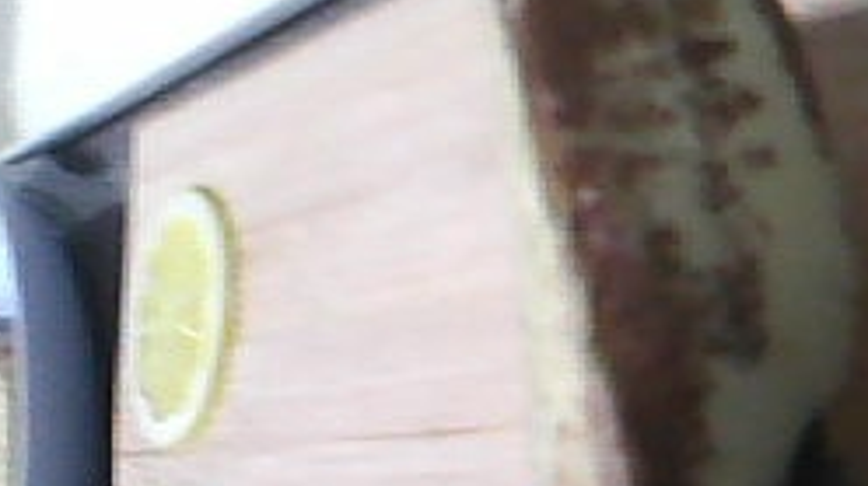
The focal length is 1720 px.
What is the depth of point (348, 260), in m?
0.34
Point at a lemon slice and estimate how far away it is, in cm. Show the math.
Location: (187, 277)
Opposite edges: (168, 447), (194, 189)
Span in the image = √((194 - 168)² + (447 - 189)²) = 259 px
True span ≈ 5.9 cm
Depth = focal length × true span / span in the image = 1720 × 5.9 / 259 = 39.2 cm
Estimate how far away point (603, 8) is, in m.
0.11
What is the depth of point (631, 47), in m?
0.11
